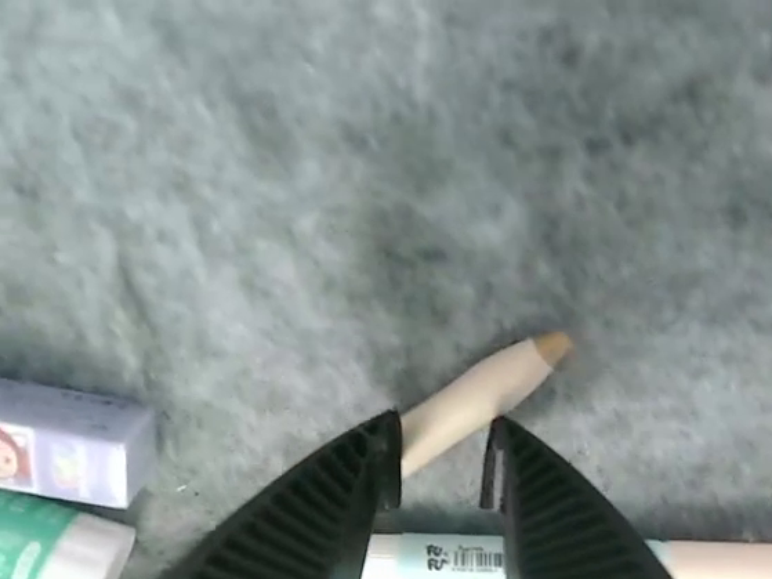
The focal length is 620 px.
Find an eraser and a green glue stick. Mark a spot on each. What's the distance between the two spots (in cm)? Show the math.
Eraser: pixel (64, 442), depth ~ 11.9 cm
Green glue stick: pixel (50, 554), depth ~ 13.1 cm
Offset across the image ~ 2.8 cm
Depth offset = 13.1 - 11.9 = 1.2 cm
Total distance = sqrt(offset across the image**2 + depth offset**2) = sqrt(2.8**2 + 1.2**2) = 3.0 cm
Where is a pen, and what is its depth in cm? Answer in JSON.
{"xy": [464, 557], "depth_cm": 13.7}
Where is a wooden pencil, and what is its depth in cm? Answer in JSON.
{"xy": [499, 377], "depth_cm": 12.0}
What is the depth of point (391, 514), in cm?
13.7
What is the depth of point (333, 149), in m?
0.109
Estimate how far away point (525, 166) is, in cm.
10.9
